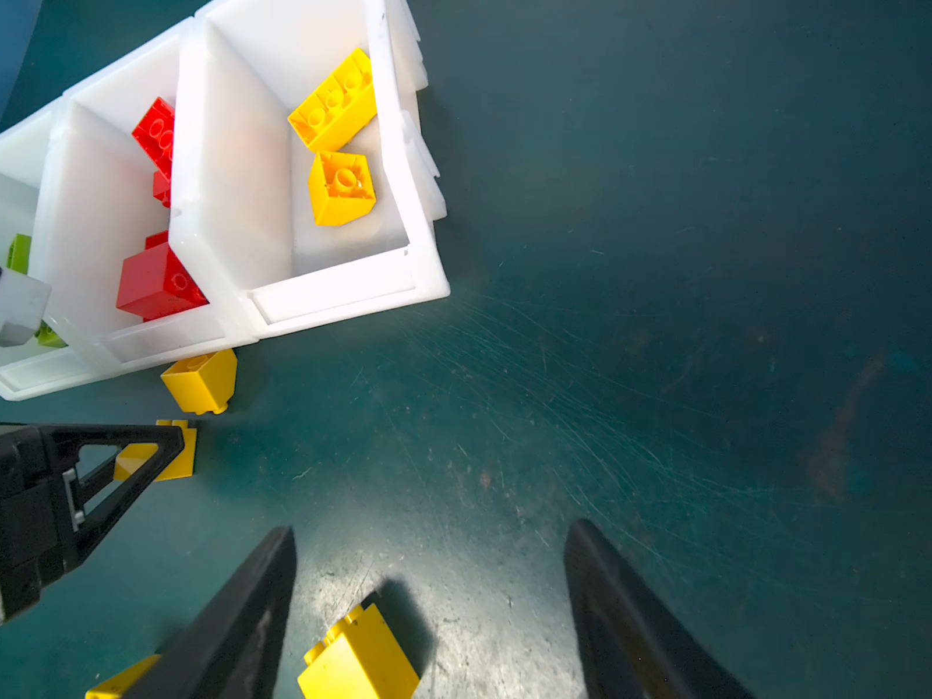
The loose yellow brick @ [359, 662]: still ahead of the fingertips after they advance 2 inches in the direction they face?
Options: No | Yes
No
Based on this wrist cam shot, is the loose yellow brick @ [359, 662] left of where the TCP is now?
Options: No | Yes
Yes
According to the camera on the gripper, do we move up or down to point at the loose yellow brick @ [359, 662]?
Options: up | down
down
